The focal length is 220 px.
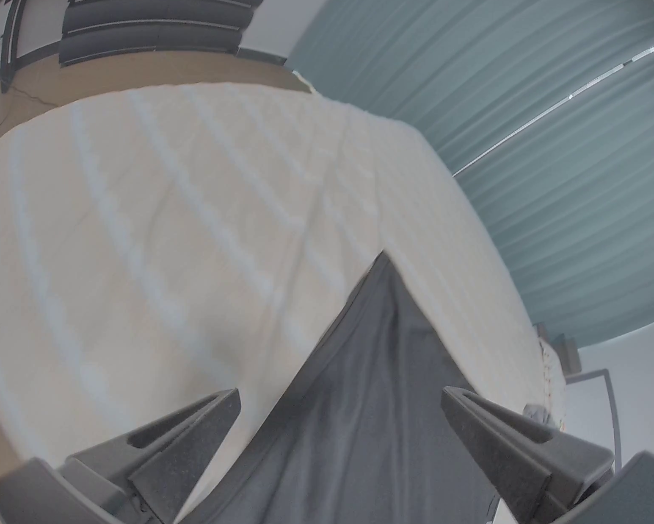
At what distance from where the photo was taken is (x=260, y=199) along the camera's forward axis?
0.765 ft

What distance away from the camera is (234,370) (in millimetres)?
145

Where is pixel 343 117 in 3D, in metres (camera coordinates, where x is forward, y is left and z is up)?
(0.475, -0.035, 0.345)

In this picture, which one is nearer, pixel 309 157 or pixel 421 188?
pixel 309 157

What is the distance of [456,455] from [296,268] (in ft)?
1.15

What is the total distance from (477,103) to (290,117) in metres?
1.30

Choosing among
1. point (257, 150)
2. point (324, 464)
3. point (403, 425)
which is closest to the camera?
point (324, 464)

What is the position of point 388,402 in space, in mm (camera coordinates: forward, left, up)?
(196, -64, -146)

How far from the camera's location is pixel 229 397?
8.0 cm

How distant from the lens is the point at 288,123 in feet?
1.08

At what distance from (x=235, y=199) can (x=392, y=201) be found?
295mm

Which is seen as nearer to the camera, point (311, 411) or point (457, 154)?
point (311, 411)

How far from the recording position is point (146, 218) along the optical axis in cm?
15.4

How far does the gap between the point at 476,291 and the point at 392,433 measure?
466 millimetres

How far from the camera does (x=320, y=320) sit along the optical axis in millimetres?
205

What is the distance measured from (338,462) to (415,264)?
30.7 cm

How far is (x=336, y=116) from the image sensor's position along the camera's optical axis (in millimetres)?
454

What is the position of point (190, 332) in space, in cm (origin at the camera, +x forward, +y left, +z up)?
(14.0, 10.0, -4.9)

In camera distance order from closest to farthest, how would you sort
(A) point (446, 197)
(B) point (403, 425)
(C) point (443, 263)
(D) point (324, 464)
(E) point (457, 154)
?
(D) point (324, 464), (B) point (403, 425), (C) point (443, 263), (A) point (446, 197), (E) point (457, 154)

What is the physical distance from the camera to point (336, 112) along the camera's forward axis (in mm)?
469

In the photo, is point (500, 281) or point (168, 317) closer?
point (168, 317)

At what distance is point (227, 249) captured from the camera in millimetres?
186

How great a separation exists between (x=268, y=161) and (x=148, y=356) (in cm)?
24.6
